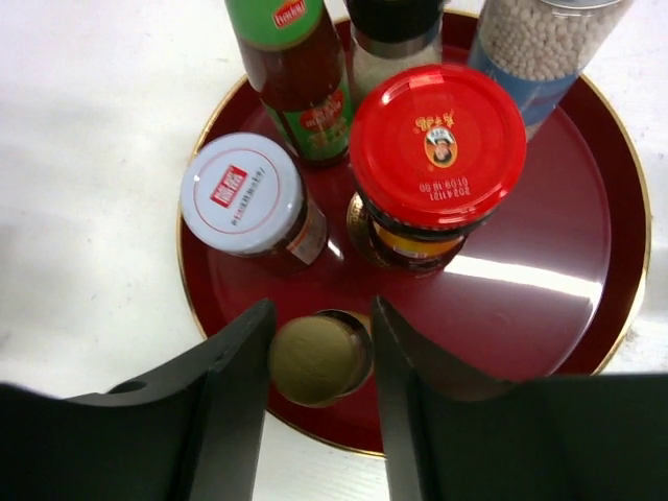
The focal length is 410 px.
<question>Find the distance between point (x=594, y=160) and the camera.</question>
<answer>Around 276 mm.</answer>
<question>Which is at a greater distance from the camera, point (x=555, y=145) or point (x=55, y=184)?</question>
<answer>Point (x=55, y=184).</answer>
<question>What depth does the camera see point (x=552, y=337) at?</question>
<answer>Around 260 mm.</answer>
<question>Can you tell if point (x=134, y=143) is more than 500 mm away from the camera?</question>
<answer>No.</answer>
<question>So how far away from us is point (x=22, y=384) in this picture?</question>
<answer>Around 308 mm.</answer>
